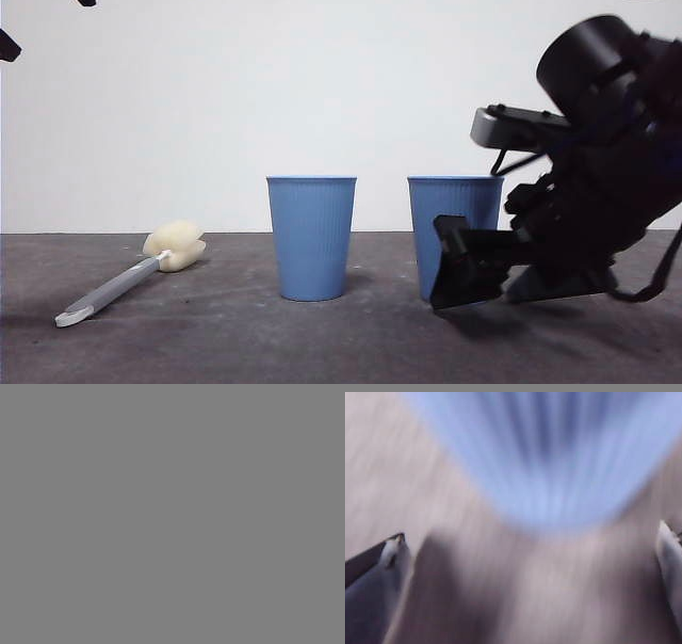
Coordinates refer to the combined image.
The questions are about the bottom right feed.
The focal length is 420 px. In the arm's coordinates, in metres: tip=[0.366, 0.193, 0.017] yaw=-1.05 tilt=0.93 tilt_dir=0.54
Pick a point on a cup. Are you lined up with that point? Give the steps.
Cup: at (549, 429)
Going straight down, the gripper lands at: (537, 546)
Gap right in the image ≈ 0.004 m
Gap up in the image ≈ -0.008 m, ignoring height (the point only appears above the landing spot because of the viewpoint)
Image right, in the arm's axes = (cos(yaw), sin(yaw)) = (cos(-1.05), sin(-1.05)) = (0.498, -0.867)
Image up, in the arm's axes = (-sin(yaw), cos(yaw)) = (0.867, 0.498)
Move = gap right · image right + gap up · image up = 0.004 · (0.498, -0.867) + (-0.008) · (0.867, 0.498) = (-0.005, -0.007) m
Target = tip + move = (0.366, 0.193) + (-0.005, -0.007) = (0.361, 0.186) m
Length of the move = √((-0.005)² + (-0.007)²) = 0.009 m
Lined up (within 0.02 m)? 0.009 < 0.02, so yes
